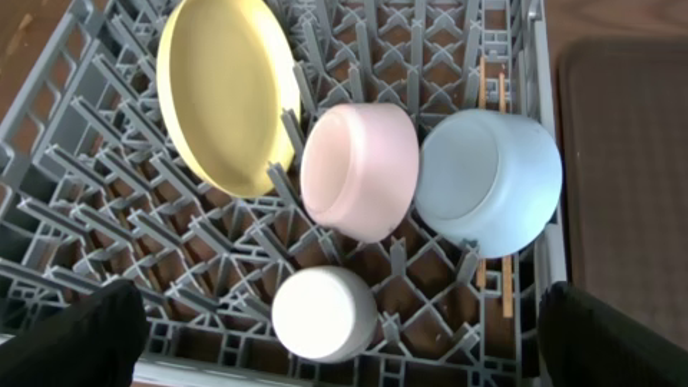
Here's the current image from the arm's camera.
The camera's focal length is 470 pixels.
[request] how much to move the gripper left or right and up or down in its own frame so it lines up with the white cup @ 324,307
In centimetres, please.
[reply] 0.7 centimetres left and 15.9 centimetres down
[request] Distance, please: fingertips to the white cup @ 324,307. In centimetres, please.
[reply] 22.3 centimetres
